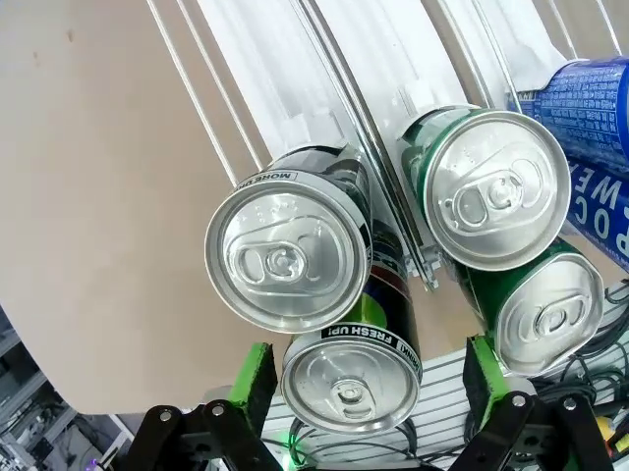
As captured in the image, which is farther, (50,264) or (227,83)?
(50,264)

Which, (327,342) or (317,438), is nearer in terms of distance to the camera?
(327,342)

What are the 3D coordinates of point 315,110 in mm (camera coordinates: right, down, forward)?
(-3, -96, 226)

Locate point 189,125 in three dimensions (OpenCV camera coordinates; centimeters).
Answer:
(-10.1, -9.9, 24.8)

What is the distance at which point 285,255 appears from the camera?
110 millimetres

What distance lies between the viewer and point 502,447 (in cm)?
7.2

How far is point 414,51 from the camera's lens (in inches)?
7.95

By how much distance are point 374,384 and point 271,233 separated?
0.07 m

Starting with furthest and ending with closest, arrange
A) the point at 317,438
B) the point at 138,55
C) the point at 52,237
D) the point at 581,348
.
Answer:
the point at 317,438, the point at 581,348, the point at 52,237, the point at 138,55

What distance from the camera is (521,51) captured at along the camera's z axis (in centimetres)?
18.0

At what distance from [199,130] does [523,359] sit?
0.26 m

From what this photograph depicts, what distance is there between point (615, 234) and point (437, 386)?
425 mm

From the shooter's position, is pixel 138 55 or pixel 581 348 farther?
pixel 581 348

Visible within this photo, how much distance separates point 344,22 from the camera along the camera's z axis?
19.9 cm

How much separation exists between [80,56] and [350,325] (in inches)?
12.66

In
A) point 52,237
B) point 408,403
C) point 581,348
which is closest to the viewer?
point 408,403

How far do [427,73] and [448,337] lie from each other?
21.2 cm

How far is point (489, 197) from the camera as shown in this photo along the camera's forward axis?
0.10m

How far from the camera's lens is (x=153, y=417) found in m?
0.09

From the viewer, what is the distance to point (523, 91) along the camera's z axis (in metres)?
0.17

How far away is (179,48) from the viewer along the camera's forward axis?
0.22 meters

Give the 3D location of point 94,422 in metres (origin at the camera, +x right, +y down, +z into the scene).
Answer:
(-1.628, 1.220, 1.990)

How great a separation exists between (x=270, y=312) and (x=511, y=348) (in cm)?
9.3
